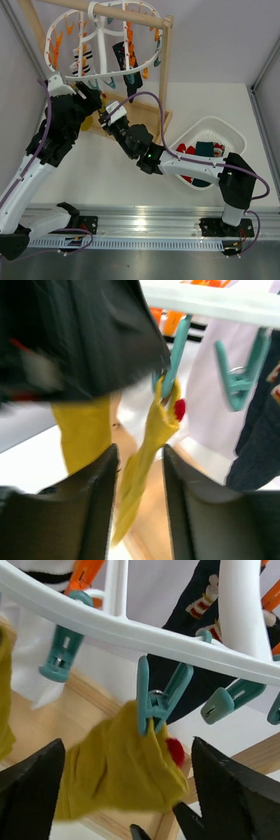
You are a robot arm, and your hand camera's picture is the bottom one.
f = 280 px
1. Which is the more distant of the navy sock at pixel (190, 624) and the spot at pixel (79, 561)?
The navy sock at pixel (190, 624)
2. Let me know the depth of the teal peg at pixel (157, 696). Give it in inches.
7.0in
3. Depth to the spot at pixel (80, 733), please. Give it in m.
0.558m
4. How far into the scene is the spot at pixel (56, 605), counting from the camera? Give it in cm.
11.5cm
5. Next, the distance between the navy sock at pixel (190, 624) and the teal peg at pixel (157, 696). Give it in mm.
202mm
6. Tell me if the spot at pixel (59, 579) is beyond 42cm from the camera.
Nope
